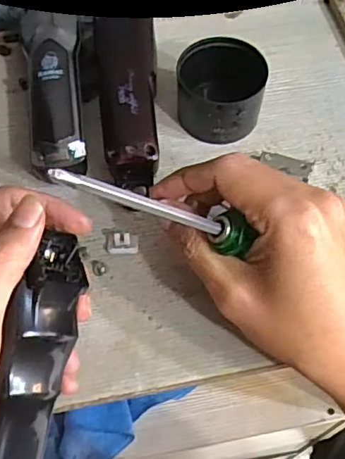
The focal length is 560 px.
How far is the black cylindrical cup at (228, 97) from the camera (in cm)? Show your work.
Opposite edges: (221, 36), (221, 144)
Real size ≈ 7.8 cm
Size in the image = 144 - 36 = 108 px
Distance = focal length * real size / size in the image = 560 * 7.8 / 108 = 40.4 cm
